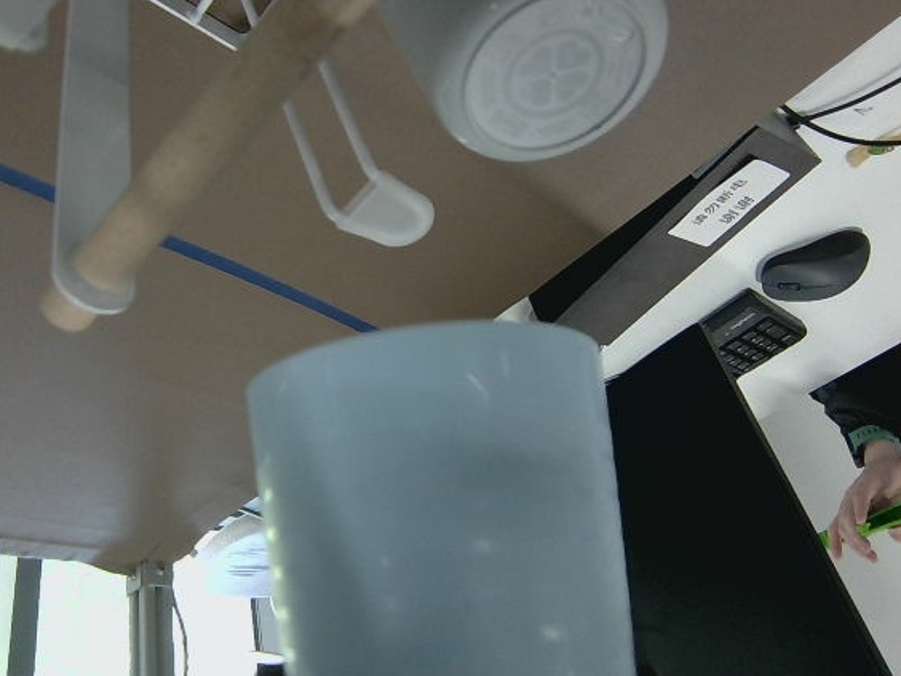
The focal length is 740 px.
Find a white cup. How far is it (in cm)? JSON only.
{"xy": [435, 467], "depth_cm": 11.1}
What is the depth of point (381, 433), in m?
0.114
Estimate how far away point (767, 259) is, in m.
0.730
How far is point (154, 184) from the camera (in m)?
0.155
